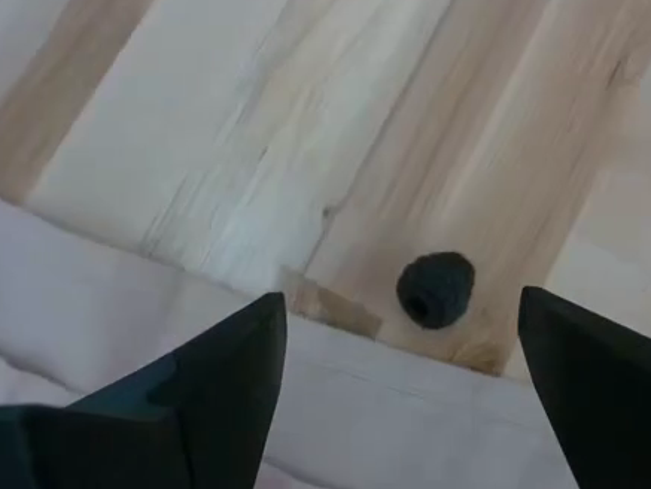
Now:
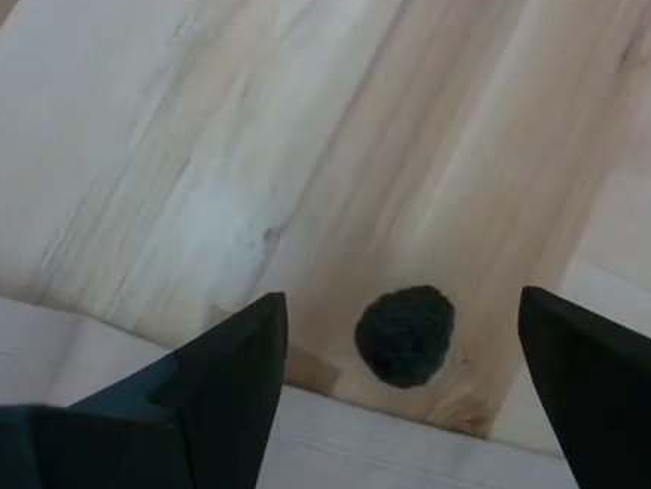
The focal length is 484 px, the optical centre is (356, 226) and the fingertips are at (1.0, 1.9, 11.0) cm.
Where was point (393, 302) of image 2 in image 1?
[427, 263]
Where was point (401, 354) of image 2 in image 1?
[433, 303]
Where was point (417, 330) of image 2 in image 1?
[445, 285]
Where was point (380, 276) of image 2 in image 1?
[417, 243]
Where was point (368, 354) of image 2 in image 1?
[407, 303]
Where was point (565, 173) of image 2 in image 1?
[564, 166]
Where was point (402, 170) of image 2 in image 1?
[434, 163]
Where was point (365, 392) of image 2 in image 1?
[403, 336]
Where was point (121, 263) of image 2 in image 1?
[212, 230]
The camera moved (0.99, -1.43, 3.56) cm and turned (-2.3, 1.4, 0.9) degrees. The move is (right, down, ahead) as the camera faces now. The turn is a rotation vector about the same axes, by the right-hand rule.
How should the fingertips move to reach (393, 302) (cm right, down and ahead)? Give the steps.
Same point in image 1: (427, 263)
Lens distortion: small
Corrected for the turn = (427, 263) rotated by (2.3, -1.4, -0.9) degrees = (415, 242)
Parallax in y = 242 - 302 = -60 px
Pixels from centre = 242 - 226 = 16 px
Depth = (focal length * move down - pixels from centre * move ahead) / parallax = (484 * (-1.43) - 16 * 3.56) / (-60) = (-692.12 - 56.96) / (-60) = -749.08 / (-60) = 12.5 cm
Right of the camera = (x - centre x) * depth / focal length = (393 - 356) * 12.5 / 484 = 1.0 cm
Down from the camera = (y - centre y) * depth / focal length = (302 - 226) * 12.5 / 484 = 2.0 cm
Offset = (right, down, depth) - fingertips = (1.0, 2.0, 12.5) - (1.0, 1.9, 11.0) = (0.0, 0.1, 1.5) cm
Is that point where the fingertips would close? maybe
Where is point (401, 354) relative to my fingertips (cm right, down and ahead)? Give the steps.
Same point in image 1: (433, 303)
Lens distortion: small
Corrected for the turn = (433, 303) rotated by (2.3, -1.4, -0.9) degrees = (422, 282)
Parallax in y = 282 - 354 = -72 px
Pixels from centre = 282 - 226 = 56 px
Depth = (focal length * move down - pixels from centre * move ahead) / parallax = (484 * (-1.43) - 56 * 3.56) / (-72) = (-692.12 - 199.36) / (-72) = -891.48 / (-72) = 12.4 cm
Right of the camera = (x - centre x) * depth / focal length = (401 - 356) * 12.4 / 484 = 1.2 cm
Down from the camera = (y - centre y) * depth / focal length = (354 - 226) * 12.4 / 484 = 3.3 cm
Offset = (right, down, depth) - fingertips = (1.2, 3.3, 12.4) - (1.0, 1.9, 11.0) = (0.2, 1.4, 1.4) cm
Is that point where the fingertips would close? maybe
